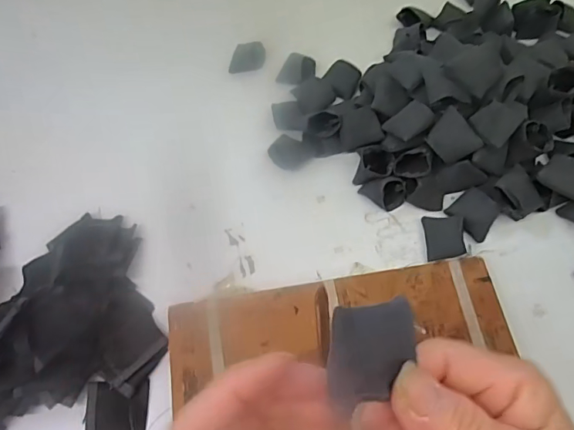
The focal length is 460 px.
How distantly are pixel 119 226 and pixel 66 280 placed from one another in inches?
2.73

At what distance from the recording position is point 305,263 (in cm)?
41.7

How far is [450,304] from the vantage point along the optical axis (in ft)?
1.243

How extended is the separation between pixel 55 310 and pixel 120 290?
0.052 metres

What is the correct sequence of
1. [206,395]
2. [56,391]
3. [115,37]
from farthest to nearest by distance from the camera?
[115,37] → [56,391] → [206,395]

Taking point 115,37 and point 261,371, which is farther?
point 115,37

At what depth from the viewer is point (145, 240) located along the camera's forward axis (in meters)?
0.430

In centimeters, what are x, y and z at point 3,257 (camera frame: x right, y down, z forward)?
(-26.6, 4.0, 43.2)

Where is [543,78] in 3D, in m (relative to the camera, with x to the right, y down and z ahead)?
(0.225, -0.120, 0.404)

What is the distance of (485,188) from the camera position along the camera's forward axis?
419mm

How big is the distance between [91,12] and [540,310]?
2.057ft

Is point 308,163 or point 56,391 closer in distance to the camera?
point 56,391

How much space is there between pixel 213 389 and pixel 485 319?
0.285 metres

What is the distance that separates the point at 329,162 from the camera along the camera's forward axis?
1.505 feet

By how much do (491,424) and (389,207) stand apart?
0.952 ft

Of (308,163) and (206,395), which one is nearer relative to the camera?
(206,395)

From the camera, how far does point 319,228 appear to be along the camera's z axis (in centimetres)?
43.4

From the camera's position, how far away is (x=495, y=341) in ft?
1.194

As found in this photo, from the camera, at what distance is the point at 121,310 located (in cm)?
39.3

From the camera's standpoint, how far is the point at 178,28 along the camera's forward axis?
23.63 inches

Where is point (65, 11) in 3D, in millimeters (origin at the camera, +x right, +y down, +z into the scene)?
(-291, -269, 606)

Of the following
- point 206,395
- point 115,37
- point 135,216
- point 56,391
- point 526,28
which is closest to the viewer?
point 206,395

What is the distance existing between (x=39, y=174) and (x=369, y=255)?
351 millimetres
